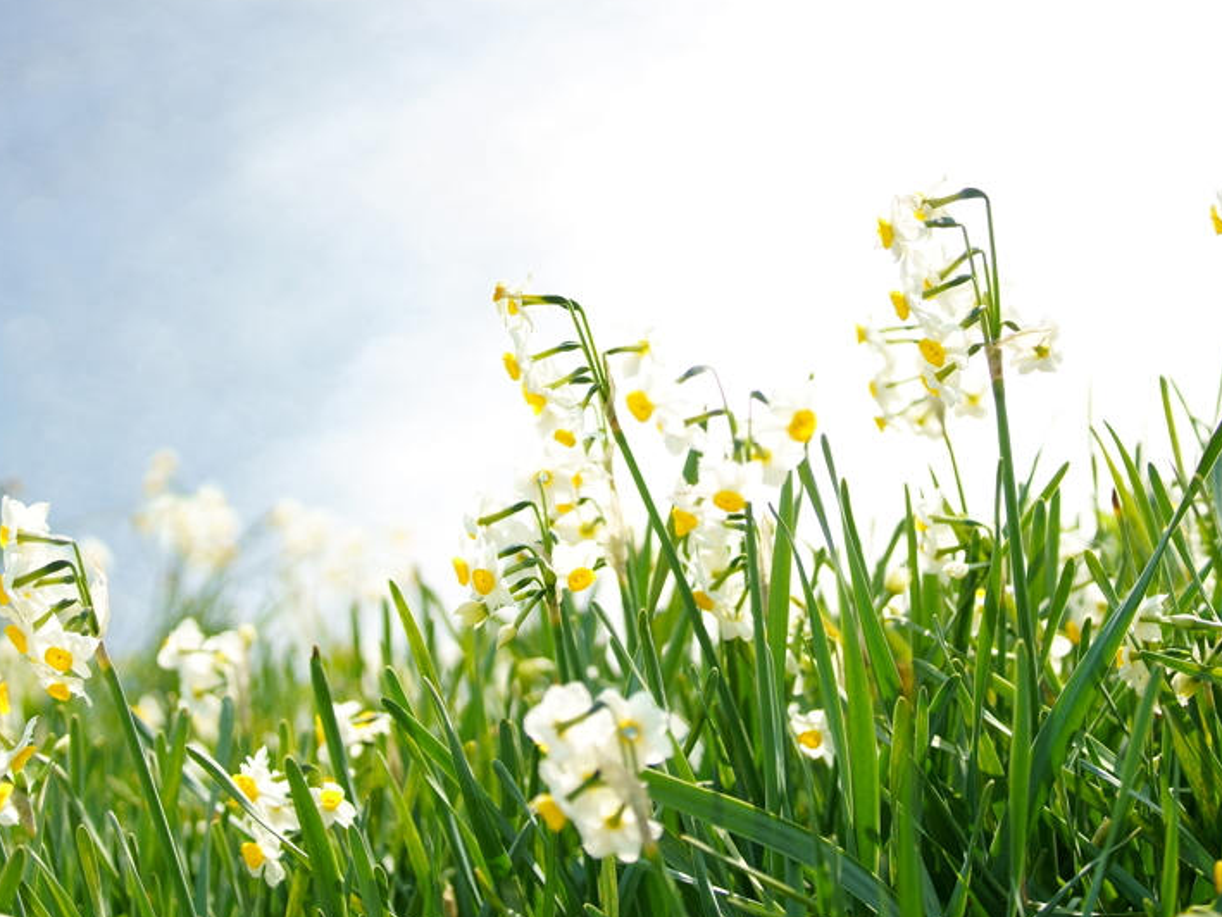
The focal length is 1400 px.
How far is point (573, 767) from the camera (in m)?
0.409
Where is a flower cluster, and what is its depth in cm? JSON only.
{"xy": [545, 490], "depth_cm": 57.5}
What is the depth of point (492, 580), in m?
0.562
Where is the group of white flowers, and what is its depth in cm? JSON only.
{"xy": [940, 323], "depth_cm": 54.3}
